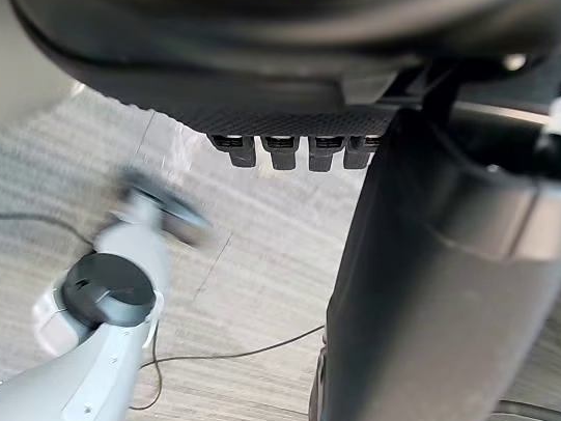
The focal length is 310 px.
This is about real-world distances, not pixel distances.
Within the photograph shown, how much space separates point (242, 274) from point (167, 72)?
0.729 metres

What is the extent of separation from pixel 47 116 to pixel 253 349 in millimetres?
702

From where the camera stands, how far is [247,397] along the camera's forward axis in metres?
0.922

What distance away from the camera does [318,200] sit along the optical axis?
71.0cm

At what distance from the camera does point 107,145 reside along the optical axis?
1.851 feet

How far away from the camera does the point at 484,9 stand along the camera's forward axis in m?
0.037

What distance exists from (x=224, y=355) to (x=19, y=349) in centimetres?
46.4

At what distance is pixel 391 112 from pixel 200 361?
91.8 cm

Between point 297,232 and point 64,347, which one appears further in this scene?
point 297,232

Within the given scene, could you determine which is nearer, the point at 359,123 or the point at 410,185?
the point at 410,185

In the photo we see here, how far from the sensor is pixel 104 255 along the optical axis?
42.0 cm

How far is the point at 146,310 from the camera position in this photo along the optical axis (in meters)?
0.390

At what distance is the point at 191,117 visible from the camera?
7.0 centimetres

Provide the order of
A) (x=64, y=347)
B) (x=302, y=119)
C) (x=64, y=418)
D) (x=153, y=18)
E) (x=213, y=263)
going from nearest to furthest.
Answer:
(x=153, y=18) < (x=302, y=119) < (x=64, y=418) < (x=64, y=347) < (x=213, y=263)

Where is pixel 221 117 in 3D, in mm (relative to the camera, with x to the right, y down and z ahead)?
(-12, -20, 67)

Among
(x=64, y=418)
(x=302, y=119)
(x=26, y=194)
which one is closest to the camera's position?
(x=302, y=119)

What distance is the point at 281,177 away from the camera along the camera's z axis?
673 millimetres

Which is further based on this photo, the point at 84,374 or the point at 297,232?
the point at 297,232

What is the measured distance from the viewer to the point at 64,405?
0.902ft

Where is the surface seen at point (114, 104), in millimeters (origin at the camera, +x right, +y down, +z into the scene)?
(-279, -178, 543)

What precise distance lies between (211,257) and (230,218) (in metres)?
0.109

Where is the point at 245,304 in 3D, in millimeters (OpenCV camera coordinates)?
(-90, 241, 790)

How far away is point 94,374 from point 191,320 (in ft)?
1.592
